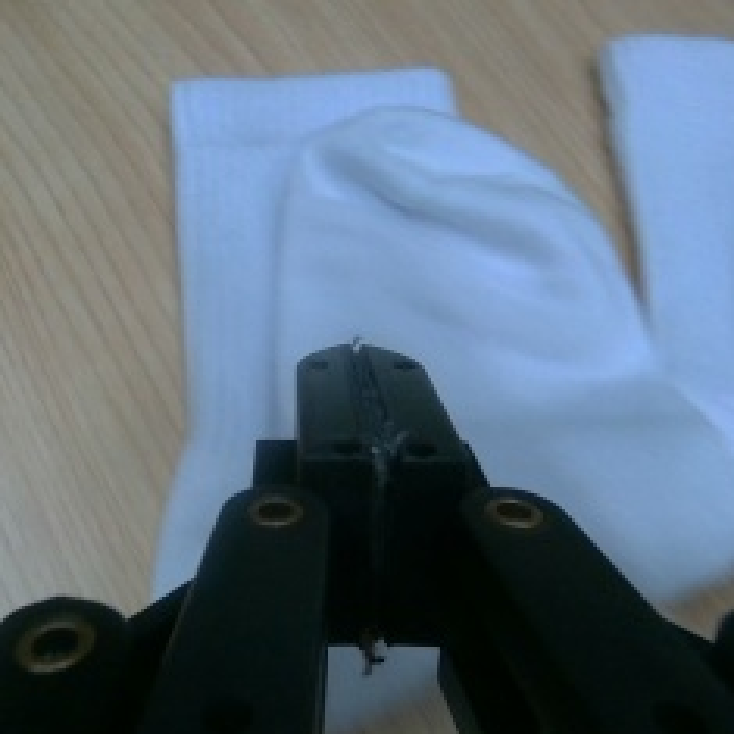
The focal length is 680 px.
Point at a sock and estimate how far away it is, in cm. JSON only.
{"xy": [451, 260], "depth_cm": 15.1}
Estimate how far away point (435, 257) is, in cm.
15.2
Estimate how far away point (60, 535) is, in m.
0.131
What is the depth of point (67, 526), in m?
0.132
